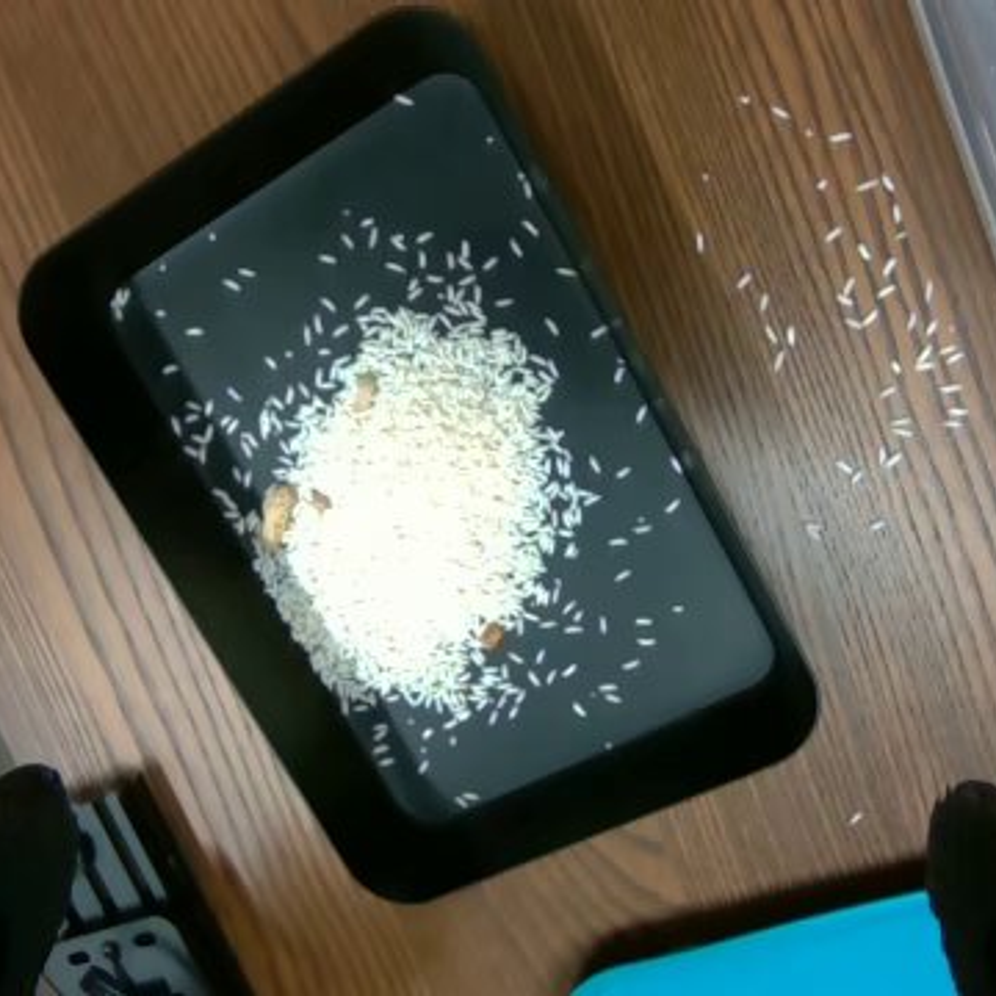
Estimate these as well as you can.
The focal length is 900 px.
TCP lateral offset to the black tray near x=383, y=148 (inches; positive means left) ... +1.7
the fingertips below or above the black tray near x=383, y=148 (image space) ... below
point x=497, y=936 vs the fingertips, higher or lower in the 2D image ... lower
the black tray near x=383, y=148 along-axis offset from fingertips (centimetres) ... 26.7
